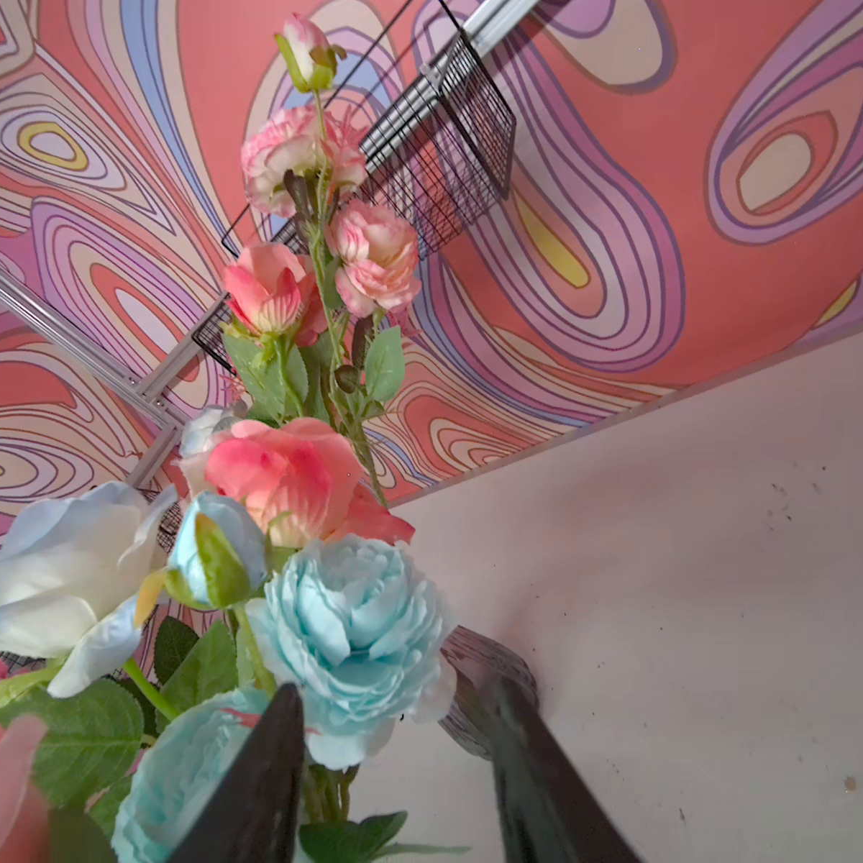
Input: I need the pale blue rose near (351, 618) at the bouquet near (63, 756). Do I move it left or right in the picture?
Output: Left.
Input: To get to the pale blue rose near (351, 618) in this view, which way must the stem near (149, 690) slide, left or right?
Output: Right.
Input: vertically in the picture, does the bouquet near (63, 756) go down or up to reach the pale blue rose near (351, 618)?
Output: Up.
